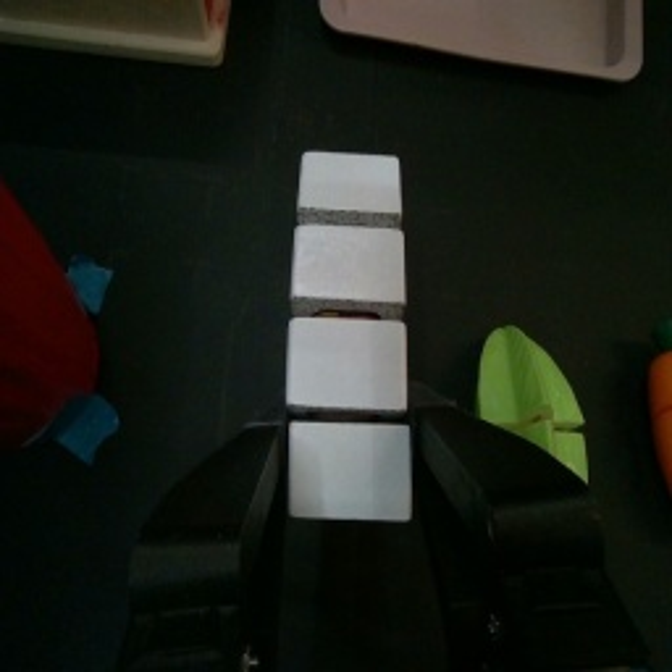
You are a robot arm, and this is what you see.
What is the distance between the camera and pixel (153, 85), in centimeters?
24.7 centimeters
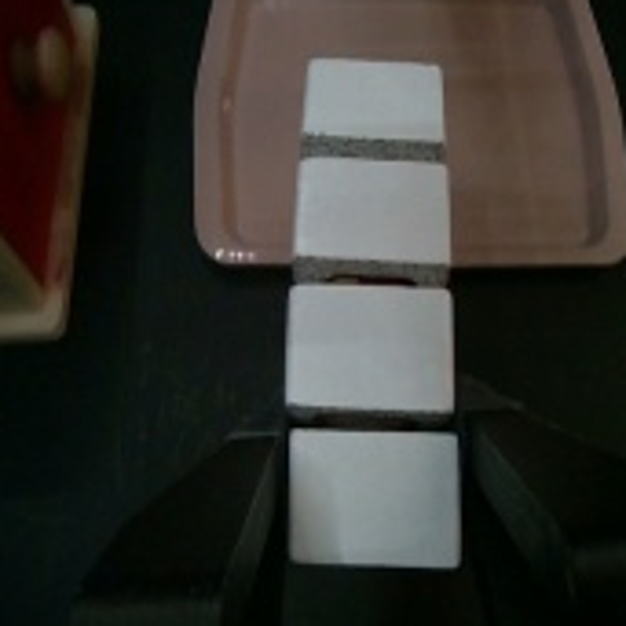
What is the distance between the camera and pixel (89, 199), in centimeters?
28.3 centimeters
